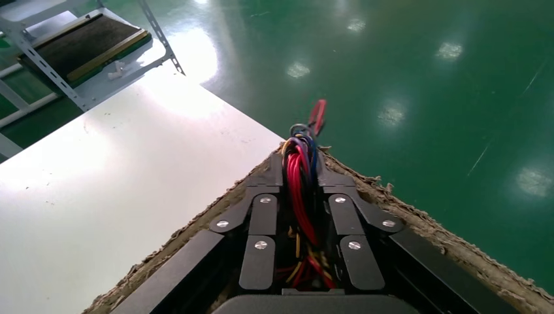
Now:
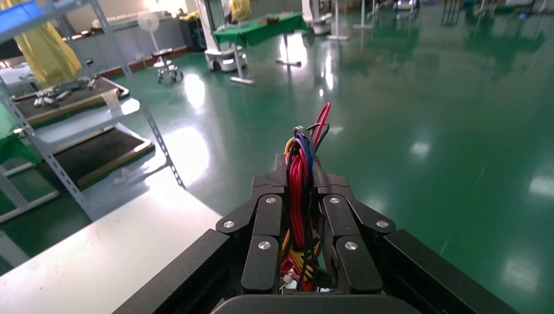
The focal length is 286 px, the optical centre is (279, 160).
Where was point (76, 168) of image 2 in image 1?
[63, 62]
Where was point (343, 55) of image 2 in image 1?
out of view
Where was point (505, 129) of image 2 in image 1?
out of view
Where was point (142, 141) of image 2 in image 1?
[135, 29]
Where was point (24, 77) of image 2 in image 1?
out of view
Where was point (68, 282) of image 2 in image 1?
[58, 182]
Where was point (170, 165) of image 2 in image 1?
[171, 57]
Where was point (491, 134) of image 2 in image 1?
out of view
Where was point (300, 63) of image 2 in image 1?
out of view
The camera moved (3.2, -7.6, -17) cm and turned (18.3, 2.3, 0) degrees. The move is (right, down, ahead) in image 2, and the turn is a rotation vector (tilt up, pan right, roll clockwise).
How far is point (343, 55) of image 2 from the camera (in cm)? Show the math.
In image 1: out of view, so can't triangulate
Depth ~ 416.2 cm
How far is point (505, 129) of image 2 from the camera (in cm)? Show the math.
In image 1: out of view, so can't triangulate
Depth ~ 204.7 cm
